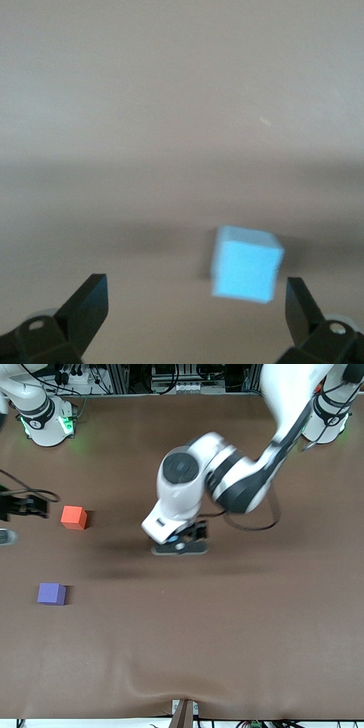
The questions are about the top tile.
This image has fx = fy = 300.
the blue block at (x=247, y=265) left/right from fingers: 4.2 centimetres to the right
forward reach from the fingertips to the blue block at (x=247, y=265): 14.3 centimetres
